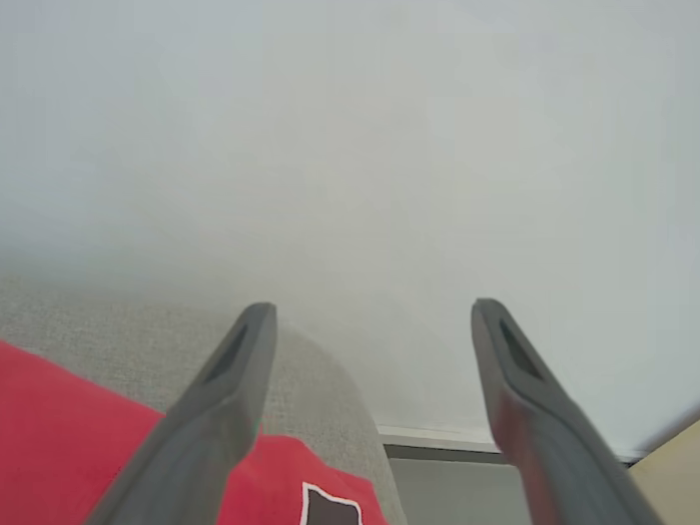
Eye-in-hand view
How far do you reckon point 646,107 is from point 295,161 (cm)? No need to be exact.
approx 28 centimetres
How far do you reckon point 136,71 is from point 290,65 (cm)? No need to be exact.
approx 10 centimetres
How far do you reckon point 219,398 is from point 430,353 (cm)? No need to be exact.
approx 46 centimetres
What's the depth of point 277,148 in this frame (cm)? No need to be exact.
Roughly 37 centimetres from the viewpoint.
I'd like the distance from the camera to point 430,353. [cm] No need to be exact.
Somewhere near 52 centimetres.
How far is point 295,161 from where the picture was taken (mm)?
That's 380 millimetres.
